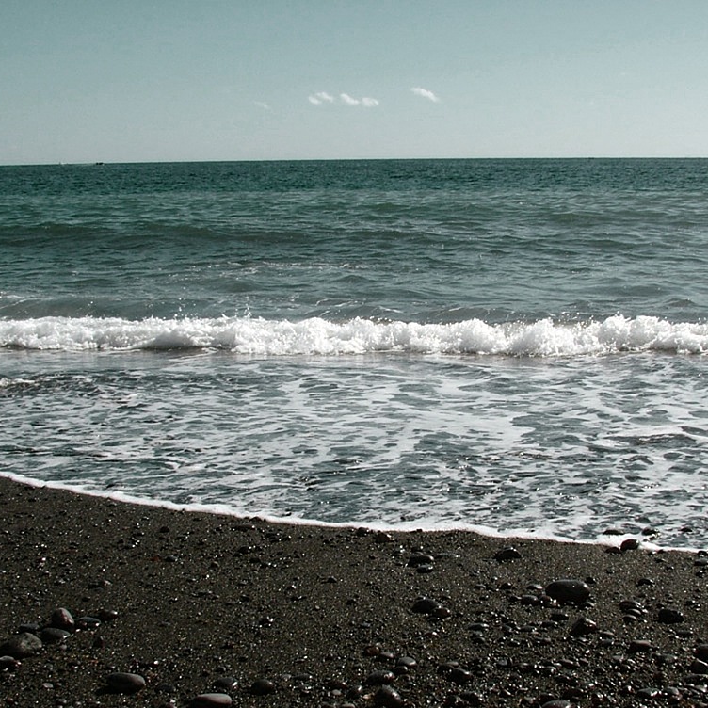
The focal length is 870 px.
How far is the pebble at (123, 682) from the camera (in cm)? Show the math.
Edges: (104, 681), (146, 685)
Physical span: about 15.7 cm
Span in pixels = sqrt((146 - 104)^2 + (685 - 681)^2) = 42 px
Distance from the camera = focal length * physical span / span in pixels = 870 * 15.7 / 42 = 325.2 cm
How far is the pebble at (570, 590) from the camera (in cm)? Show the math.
Edges: (545, 590), (591, 592)
Physical span: about 21.6 cm
Span in pixels = sqrt((591 - 545)^2 + (592 - 590)^2) = 46 px
Distance from the camera = focal length * physical span / span in pixels = 870 * 21.6 / 46 = 408.5 cm
